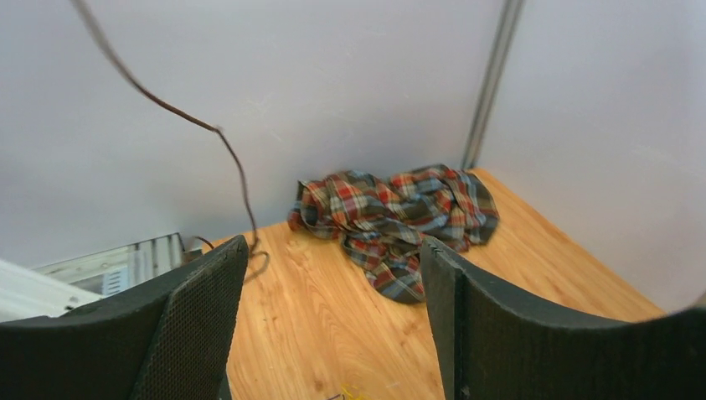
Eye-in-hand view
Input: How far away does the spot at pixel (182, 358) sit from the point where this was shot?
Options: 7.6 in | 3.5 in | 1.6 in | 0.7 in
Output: 3.5 in
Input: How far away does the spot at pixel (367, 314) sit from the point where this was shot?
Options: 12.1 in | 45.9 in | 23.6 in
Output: 23.6 in
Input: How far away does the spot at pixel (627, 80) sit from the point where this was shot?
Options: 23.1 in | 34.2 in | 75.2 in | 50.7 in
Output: 23.1 in
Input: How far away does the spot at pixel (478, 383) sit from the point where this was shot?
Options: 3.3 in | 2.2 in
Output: 3.3 in
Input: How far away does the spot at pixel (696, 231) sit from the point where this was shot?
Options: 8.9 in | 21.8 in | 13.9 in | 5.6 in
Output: 21.8 in
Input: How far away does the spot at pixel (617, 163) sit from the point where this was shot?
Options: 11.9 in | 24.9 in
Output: 24.9 in
